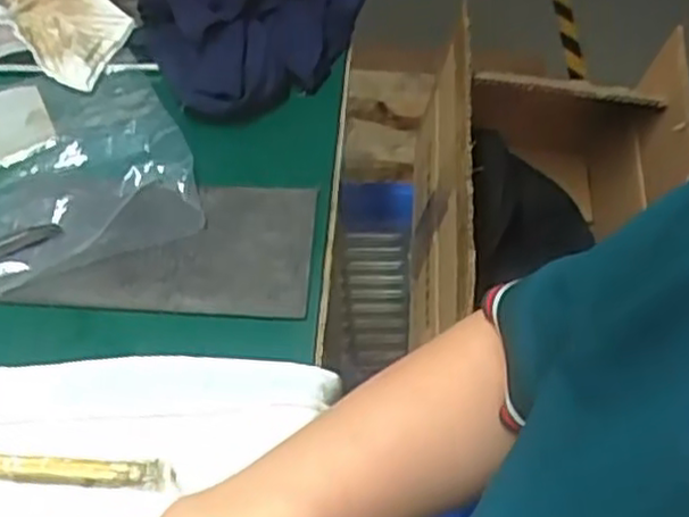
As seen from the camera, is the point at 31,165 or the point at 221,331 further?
the point at 31,165

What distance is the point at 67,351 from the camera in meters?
0.44

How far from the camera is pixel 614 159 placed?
0.80 m

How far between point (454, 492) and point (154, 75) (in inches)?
15.96

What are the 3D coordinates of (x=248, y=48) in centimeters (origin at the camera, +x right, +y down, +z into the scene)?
(-7.2, -15.6, 59.4)

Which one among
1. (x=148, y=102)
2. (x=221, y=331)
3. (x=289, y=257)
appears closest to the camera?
(x=221, y=331)

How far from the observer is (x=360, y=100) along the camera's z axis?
1656mm

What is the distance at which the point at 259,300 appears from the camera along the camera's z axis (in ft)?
1.54

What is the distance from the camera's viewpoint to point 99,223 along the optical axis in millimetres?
513

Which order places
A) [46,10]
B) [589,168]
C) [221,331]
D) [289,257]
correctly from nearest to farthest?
1. [221,331]
2. [289,257]
3. [46,10]
4. [589,168]

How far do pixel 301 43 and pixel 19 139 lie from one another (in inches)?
8.80

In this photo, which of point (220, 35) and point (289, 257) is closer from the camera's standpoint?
point (289, 257)

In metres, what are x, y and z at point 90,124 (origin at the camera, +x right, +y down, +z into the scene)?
(-0.184, -0.097, 0.570)

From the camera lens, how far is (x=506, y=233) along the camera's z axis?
0.75 metres

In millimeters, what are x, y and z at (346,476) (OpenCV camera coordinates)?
(1, 92, 336)

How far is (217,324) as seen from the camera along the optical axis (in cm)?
46.0

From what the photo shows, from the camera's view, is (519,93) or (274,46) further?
(519,93)

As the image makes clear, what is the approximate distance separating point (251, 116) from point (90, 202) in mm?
138

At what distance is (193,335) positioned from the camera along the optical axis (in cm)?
45.1

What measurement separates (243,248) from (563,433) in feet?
0.93

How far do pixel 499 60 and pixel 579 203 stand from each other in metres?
0.55

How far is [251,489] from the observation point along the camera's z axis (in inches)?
13.01

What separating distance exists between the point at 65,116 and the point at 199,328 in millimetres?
237
